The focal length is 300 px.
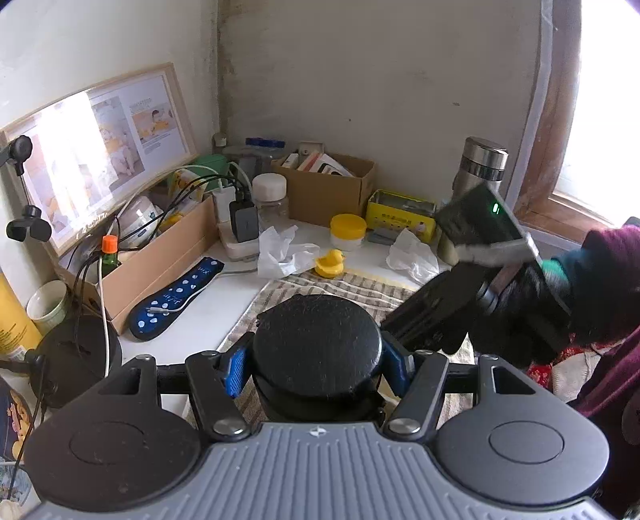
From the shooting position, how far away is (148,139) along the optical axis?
465 mm

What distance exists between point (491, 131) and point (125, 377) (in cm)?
65.6

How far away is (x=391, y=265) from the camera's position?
20.35 inches

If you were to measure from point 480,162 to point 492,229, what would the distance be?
30.7cm

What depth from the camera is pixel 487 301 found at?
0.566ft

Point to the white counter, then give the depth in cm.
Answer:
[200, 320], 40.3 cm

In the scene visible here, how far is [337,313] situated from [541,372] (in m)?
0.731

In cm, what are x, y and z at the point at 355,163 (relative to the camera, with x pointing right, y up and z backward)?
(8.5, 22.8, -63.1)

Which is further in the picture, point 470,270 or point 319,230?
point 319,230

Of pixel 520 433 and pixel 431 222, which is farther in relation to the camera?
pixel 431 222

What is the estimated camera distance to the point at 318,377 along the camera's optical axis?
9.9 cm

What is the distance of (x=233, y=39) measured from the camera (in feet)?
1.797

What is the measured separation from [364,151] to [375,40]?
0.252m

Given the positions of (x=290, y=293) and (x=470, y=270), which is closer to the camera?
(x=470, y=270)

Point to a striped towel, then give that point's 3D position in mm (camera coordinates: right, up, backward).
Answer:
(340,286), at (38, -32, -469)

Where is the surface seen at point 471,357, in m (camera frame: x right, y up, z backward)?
(0.214, -0.126, -0.362)

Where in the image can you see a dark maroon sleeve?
(608, 280)

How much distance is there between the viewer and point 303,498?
42 millimetres

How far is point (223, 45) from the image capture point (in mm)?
563

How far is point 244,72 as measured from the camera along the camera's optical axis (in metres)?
0.595
